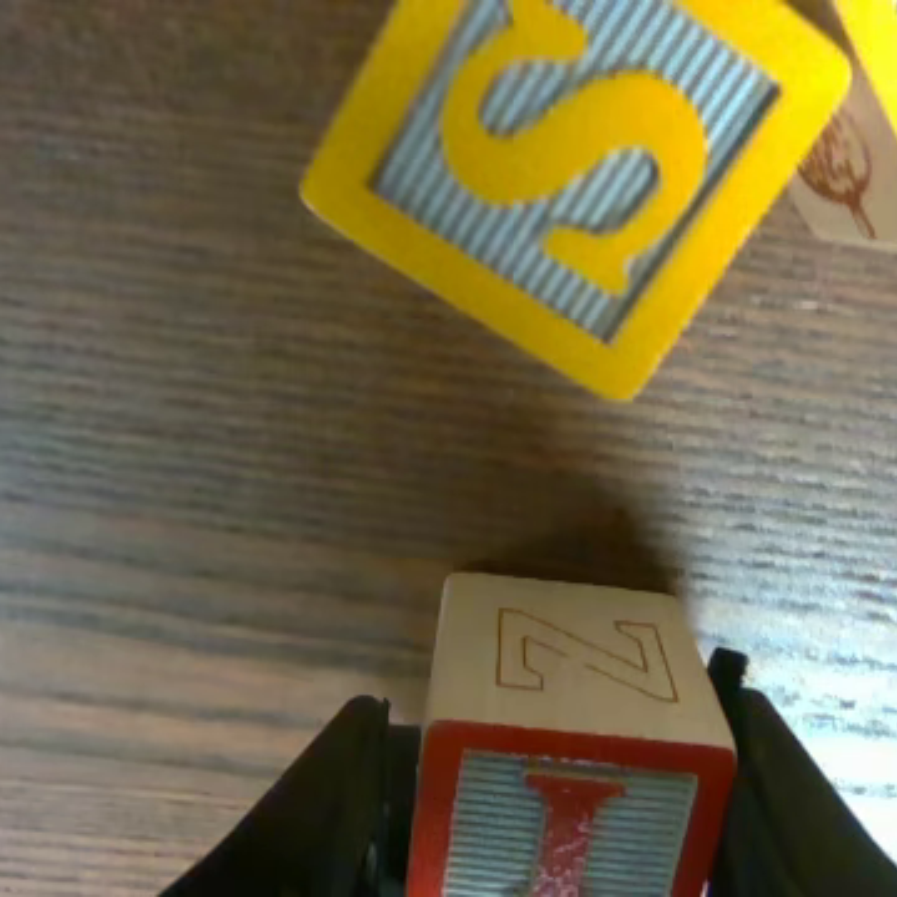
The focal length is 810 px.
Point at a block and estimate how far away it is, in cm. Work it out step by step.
Position in the image: (576, 758)
Opposite edges: (425, 733), (732, 764)
Span in the image = √((732 - 425)² + (764 - 733)²) = 309 px
Physical span ≈ 2.8 cm
Distance = focal length × physical span / span in the image = 810 × 2.8 / 309 = 7.3 cm
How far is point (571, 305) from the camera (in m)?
0.06
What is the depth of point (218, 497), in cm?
10.0
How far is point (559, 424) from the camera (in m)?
0.10
